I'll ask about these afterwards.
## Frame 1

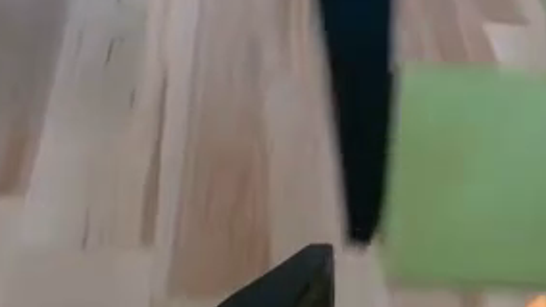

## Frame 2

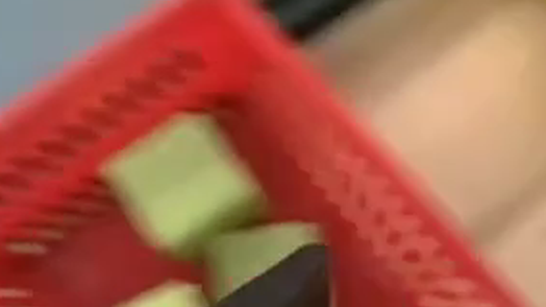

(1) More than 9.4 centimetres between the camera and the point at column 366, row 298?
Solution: yes
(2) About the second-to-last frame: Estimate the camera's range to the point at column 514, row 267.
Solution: 8.0 centimetres
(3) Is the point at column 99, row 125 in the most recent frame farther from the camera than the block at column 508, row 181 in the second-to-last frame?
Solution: yes
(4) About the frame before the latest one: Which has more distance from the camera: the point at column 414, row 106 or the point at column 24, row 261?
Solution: the point at column 24, row 261
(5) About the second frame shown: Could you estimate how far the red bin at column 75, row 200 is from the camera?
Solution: 20.4 centimetres
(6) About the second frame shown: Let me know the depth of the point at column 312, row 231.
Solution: 18.8 centimetres
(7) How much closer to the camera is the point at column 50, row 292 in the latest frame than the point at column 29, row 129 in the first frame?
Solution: 6.6 centimetres
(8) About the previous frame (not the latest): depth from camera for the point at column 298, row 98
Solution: 30.4 centimetres
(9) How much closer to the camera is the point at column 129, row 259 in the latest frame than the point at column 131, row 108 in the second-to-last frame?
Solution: 7.9 centimetres
